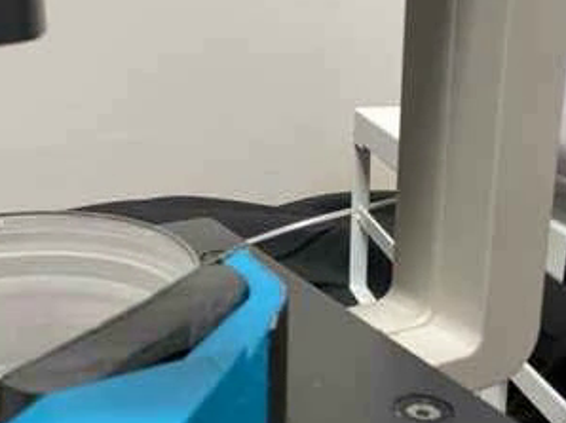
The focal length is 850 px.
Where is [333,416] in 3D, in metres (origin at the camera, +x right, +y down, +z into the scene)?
(0.010, 0.042, 0.175)

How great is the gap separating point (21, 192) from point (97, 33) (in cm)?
18.6

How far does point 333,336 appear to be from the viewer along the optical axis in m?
0.210

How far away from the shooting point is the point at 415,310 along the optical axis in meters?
0.247

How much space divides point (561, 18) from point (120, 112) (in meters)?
0.728

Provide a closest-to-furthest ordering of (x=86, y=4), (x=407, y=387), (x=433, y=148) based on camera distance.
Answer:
(x=407, y=387) < (x=433, y=148) < (x=86, y=4)

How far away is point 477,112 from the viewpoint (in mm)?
215

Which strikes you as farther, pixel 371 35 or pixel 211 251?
pixel 371 35

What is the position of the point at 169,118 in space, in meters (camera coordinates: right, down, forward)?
(-0.121, -0.100, 0.907)

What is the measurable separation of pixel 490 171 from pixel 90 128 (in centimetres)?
72.5

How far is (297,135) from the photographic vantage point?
94.8cm

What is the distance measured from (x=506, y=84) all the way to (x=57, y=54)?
72.2 cm

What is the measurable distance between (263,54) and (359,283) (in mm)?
299

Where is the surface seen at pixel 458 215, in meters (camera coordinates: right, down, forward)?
(0.046, 0.001, 0.228)

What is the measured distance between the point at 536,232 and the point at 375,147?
42.1 centimetres

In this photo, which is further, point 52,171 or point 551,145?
point 52,171

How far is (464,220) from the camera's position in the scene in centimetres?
22.6

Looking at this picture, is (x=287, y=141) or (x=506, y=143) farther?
(x=287, y=141)

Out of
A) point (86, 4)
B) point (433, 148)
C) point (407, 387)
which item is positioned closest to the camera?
point (407, 387)

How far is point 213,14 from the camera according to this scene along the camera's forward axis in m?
0.885

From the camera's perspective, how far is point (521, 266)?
0.225m

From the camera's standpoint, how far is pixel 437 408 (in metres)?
0.179

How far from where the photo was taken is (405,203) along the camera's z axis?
0.245 m
